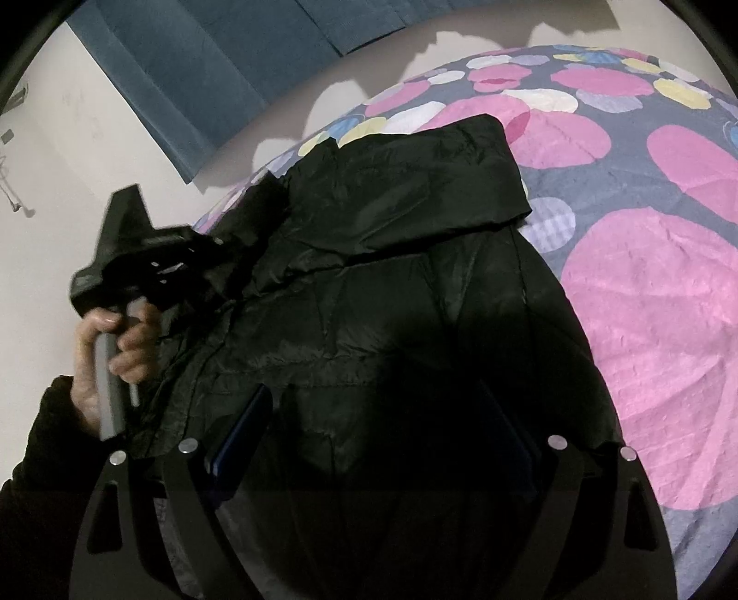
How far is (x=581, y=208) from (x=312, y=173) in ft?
0.929

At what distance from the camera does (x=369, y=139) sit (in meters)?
0.269

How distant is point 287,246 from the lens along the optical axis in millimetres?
208

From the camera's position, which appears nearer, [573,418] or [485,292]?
[573,418]

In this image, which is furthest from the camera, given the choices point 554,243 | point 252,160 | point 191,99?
point 252,160

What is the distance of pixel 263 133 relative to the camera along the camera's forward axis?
2.200ft

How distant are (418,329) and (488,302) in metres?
0.034

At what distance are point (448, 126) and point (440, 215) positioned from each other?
0.116 meters

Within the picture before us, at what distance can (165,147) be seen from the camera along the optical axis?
1.996 feet

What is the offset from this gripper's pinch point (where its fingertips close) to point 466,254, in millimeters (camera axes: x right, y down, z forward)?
(47, -65, 7)

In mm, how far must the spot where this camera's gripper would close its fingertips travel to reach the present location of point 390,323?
32

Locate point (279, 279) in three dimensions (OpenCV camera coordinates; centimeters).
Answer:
(-6.4, -2.2, 19.3)

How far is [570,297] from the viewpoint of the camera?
10.9cm

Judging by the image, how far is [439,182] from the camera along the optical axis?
16.2 cm

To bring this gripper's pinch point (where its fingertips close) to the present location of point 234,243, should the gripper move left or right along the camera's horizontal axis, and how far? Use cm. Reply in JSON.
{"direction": "left", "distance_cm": 10.3}

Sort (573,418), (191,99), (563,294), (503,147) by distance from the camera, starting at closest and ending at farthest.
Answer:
(573,418) < (563,294) < (503,147) < (191,99)

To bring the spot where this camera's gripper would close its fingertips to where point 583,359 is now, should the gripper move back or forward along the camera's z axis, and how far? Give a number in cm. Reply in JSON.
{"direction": "back", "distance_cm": 4.4}

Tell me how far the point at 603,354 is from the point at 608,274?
4.0 cm

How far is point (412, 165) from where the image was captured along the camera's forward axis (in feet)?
0.622

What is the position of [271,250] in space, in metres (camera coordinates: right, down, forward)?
(-0.079, -0.048, 0.215)

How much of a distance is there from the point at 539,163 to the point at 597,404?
0.562 feet

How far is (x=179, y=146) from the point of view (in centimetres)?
60.3

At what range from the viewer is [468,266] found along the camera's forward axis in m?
0.132

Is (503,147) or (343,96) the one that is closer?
(503,147)

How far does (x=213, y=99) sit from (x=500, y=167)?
0.761m

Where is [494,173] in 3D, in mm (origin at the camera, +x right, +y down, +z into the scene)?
(75, -82, 145)

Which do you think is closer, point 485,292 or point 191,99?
point 485,292
